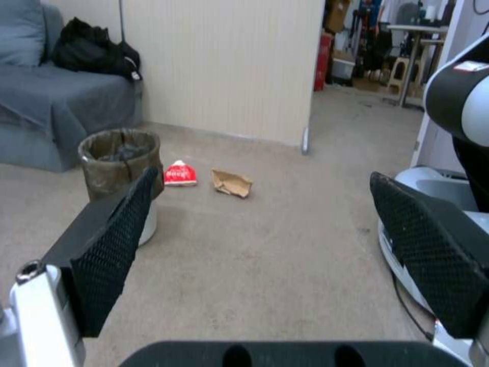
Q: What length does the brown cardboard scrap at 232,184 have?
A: The longest measurement of the brown cardboard scrap at 232,184 is around 18.5 cm.
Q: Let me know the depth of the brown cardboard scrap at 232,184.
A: Seen from the camera, the brown cardboard scrap at 232,184 lies at a depth of 116.7 cm.
